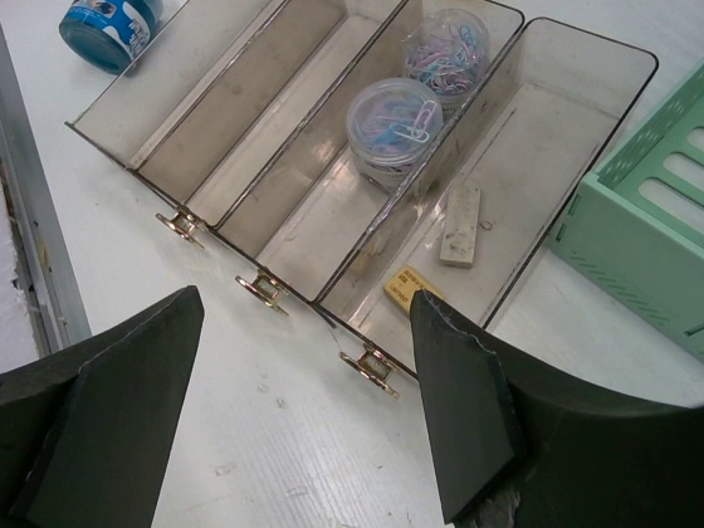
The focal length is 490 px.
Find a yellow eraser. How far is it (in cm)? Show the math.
Location: (402, 287)
Edges: (399, 306), (425, 280)
Size in the image = √((425 − 399)² + (306 − 280)²) = 37 px
Actual size ≈ 2.3 cm
Distance from the camera = focal length × actual size / size in the image = 490 × 2.3 / 37 = 30.5 cm
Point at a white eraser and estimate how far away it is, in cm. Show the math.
Location: (464, 203)
Edges: (445, 222), (476, 226)
Size in the image = √((476 − 445)² + (226 − 222)²) = 31 px
Actual size ≈ 1.9 cm
Distance from the camera = focal length × actual size / size in the image = 490 × 1.9 / 31 = 30.0 cm
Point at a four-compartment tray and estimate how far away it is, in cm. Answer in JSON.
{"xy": [226, 115], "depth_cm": 36.5}
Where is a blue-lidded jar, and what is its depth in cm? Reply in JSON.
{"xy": [108, 25], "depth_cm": 40.7}
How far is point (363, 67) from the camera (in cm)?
32.9
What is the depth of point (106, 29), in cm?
40.6
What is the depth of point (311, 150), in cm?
33.2
